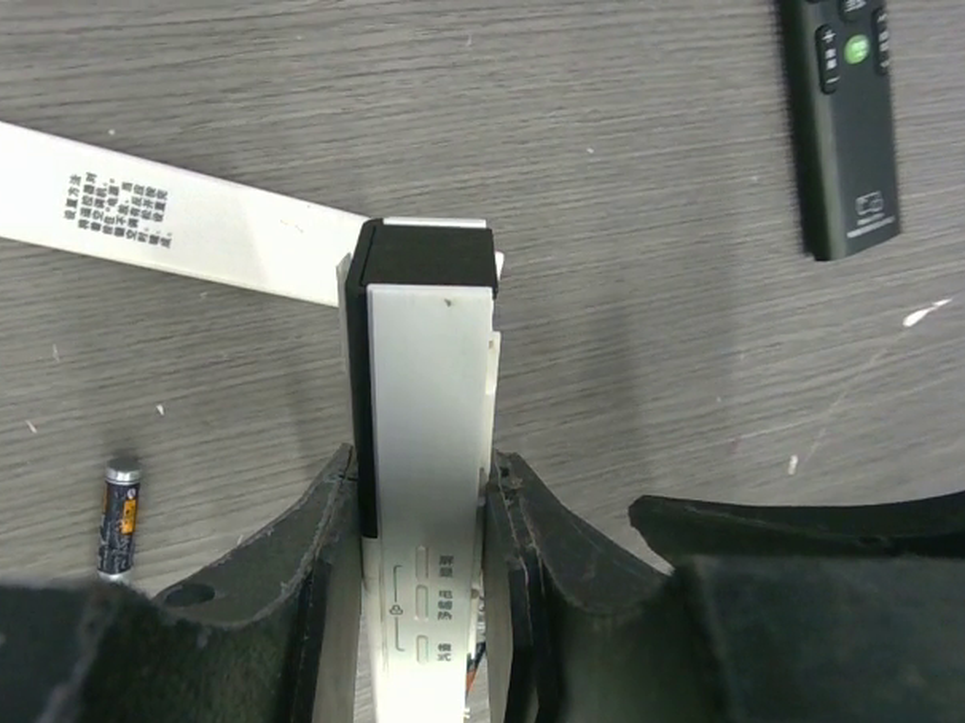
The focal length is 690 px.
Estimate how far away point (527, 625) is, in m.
0.075
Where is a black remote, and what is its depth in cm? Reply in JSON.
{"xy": [833, 31], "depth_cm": 23.5}
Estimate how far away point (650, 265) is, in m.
0.248
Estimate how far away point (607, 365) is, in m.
0.252
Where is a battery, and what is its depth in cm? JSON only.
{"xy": [121, 468], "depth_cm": 19.8}
